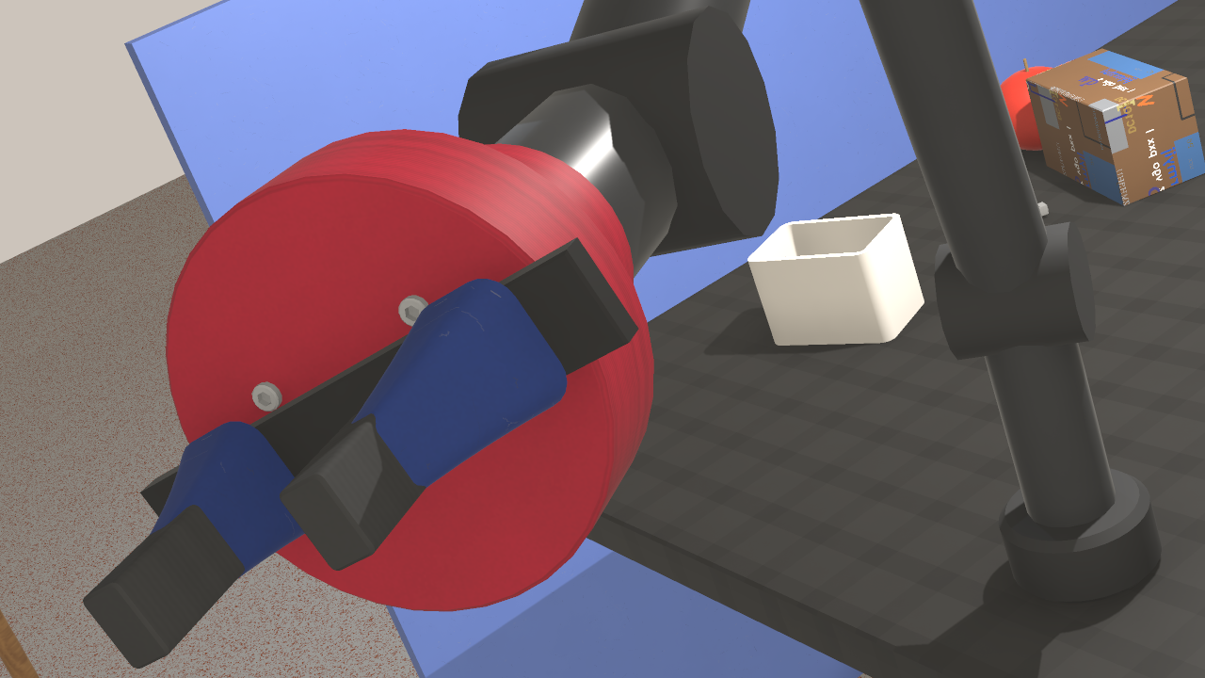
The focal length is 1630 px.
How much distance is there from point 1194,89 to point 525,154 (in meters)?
1.094

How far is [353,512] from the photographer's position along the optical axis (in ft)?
0.696

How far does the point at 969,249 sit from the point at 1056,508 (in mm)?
139

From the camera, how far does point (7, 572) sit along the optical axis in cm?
286.7

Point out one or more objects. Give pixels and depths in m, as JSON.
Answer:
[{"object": "box", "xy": [1116, 125], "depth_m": 1.105}]

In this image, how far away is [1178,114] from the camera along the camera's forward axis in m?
1.111

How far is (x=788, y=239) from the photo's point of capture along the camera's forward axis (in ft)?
3.706

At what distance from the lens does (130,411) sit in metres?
3.418

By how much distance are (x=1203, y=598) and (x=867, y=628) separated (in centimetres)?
15.5

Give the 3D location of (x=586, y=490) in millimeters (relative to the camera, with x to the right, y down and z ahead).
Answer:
(-2, 24, 261)

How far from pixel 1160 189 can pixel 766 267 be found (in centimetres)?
28.5

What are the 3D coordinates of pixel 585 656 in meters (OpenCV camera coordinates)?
(-0.017, 0.310, 1.591)

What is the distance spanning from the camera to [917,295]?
1089 mm

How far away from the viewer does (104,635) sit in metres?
2.515

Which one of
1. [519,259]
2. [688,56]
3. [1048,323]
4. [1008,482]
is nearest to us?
[519,259]

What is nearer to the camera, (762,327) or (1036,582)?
(1036,582)

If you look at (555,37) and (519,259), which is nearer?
(519,259)

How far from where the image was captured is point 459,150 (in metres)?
0.264
